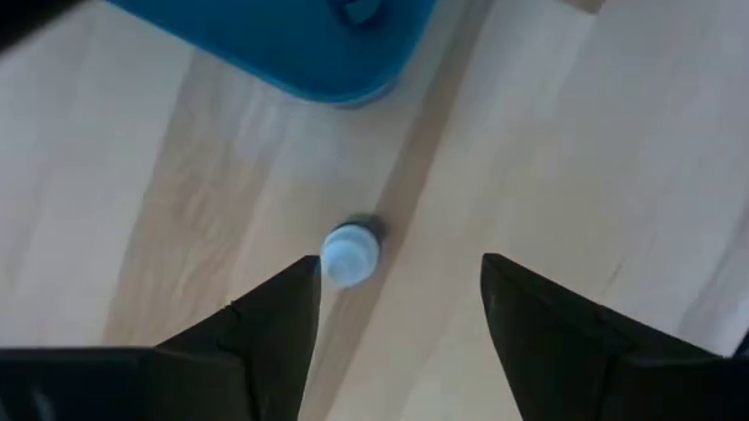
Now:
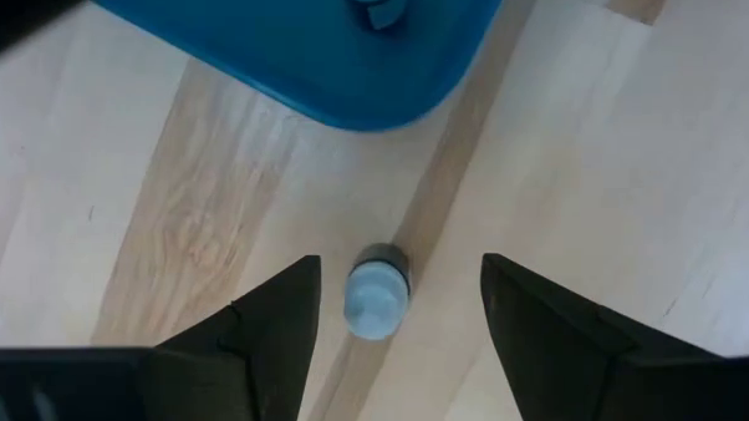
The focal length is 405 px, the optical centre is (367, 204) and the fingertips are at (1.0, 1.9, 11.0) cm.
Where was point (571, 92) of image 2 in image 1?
[528, 77]
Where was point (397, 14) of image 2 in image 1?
[372, 10]
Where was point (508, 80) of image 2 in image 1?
[472, 67]
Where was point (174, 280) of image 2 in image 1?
[183, 252]
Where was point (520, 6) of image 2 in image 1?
[481, 2]
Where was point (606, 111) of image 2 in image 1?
[559, 93]
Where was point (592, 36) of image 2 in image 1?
[545, 27]
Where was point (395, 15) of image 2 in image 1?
[370, 11]
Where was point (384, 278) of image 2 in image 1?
[360, 239]
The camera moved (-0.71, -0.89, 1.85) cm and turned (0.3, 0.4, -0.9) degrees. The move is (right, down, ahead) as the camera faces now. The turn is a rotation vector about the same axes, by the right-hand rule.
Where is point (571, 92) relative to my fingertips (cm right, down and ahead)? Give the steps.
In image 1: (528, 77)
Lens distortion: small
With the camera's turn undone = (528, 77) rotated by (-0.3, -0.4, 0.9) degrees = (526, 82)
Shift in x = 526 − 571 = -45 px
Pixels from centre = 526 − 367 = 159 px
Depth = (focal length × move right − pixels from centre × move ahead) / shift = (405 × (-0.71) − 159 × 1.85) / (-45) = (-287.55 − 294.15) / (-45) = -581.7 / (-45) = 12.9 cm
Right of the camera = (x − centre x) × depth / focal length = (571 − 367) × 12.9 / 405 = 6.5 cm
Down from the camera = (y − centre y) × depth / focal length = (92 − 204) × 12.9 / 405 = -3.6 cm
Offset = (right, down, depth) − fingertips = (6.5, -3.6, 12.9) − (1.0, 1.9, 11.0) = (5.5, -5.5, 1.9) cm
Is that point where the fingertips would close? no
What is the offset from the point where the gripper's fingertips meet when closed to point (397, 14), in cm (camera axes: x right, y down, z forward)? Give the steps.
In image 1: (372, 10)
Lens distortion: small
With the camera's turn undone = (372, 10) rotated by (-0.3, -0.4, 0.9) degrees = (372, 13)
Shift in x = 372 − 397 = -25 px
Pixels from centre = 372 − 367 = 5 px
Depth = (focal length × move right − pixels from centre × move ahead) / shift = (405 × (-0.71) − 5 × 1.85) / (-25) = (-287.55 − 9.25) / (-25) = -296.8 / (-25) = 11.9 cm
Right of the camera = (x − centre x) × depth / focal length = (397 − 367) × 11.9 / 405 = 0.9 cm
Down from the camera = (y − centre y) × depth / focal length = (14 − 204) × 11.9 / 405 = -5.6 cm
Offset = (right, down, depth) − fingertips = (0.9, -5.6, 11.9) − (1.0, 1.9, 11.0) = (-0.1, -7.5, 0.9) cm
Is that point where the fingertips would close? no
